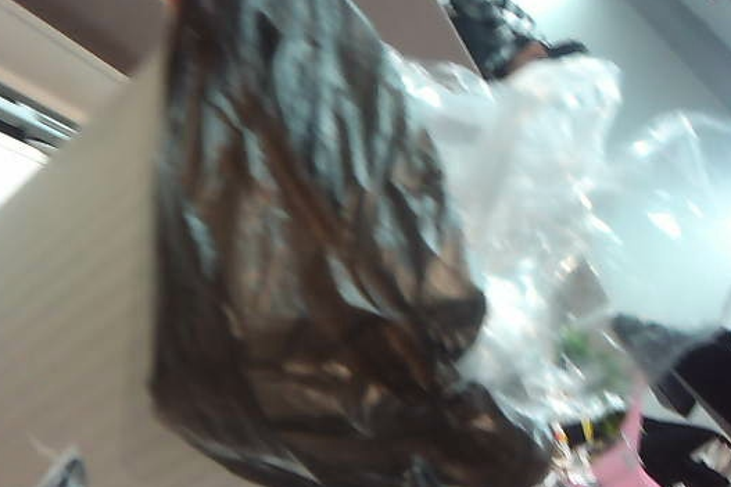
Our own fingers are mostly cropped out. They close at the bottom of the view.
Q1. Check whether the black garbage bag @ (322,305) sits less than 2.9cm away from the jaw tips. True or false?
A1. False.

